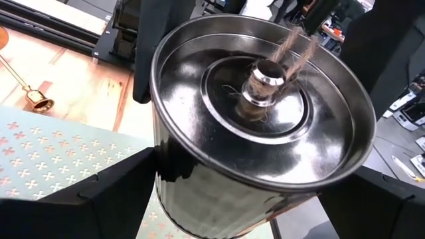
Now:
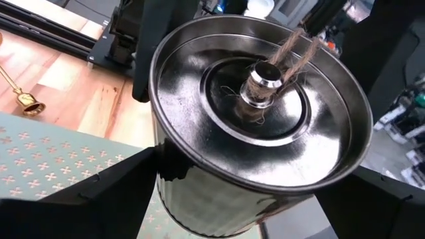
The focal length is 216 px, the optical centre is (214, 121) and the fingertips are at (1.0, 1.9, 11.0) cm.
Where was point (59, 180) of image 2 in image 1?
[72, 172]
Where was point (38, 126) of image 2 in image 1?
[49, 121]
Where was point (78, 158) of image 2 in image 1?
[89, 151]
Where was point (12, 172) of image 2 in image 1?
[27, 165]
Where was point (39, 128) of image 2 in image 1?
[50, 123]
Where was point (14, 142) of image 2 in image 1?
[28, 136]
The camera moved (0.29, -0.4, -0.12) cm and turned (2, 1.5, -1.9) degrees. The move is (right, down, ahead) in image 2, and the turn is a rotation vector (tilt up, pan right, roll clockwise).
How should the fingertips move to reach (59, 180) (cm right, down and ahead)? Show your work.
Same point in image 1: (72, 172)
Lens distortion: small
Corrected for the turn = (72, 172) rotated by (-2, -1.5, 1.9) degrees = (61, 176)
Disparity in y = 176 - 180 = -4 px, too small to triangulate
Depth by eye ≈ 20.4 cm
Right of the camera ≈ -14.9 cm
Down from the camera ≈ 5.6 cm
From the fingertips = (right, down, depth) - fingertips = (-14.9, 5.6, 20.4) - (1.0, 1.9, 11.0) = (-15.9, 3.7, 9.4) cm
Is that point where the fingertips would close? no
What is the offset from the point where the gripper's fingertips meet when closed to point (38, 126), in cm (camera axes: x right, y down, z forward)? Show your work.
Same point in image 1: (49, 121)
Lens distortion: small
Corrected for the turn = (49, 121) rotated by (-2, -1.5, 1.9) degrees = (40, 123)
Disparity in y = 123 - 126 = -3 px, too small to triangulate
Depth by eye ≈ 22.3 cm
Right of the camera ≈ -18.5 cm
Down from the camera ≈ 0.5 cm
From the fingertips = (right, down, depth) - fingertips = (-18.5, 0.5, 22.3) - (1.0, 1.9, 11.0) = (-19.5, -1.4, 11.3) cm
Is that point where the fingertips would close? no
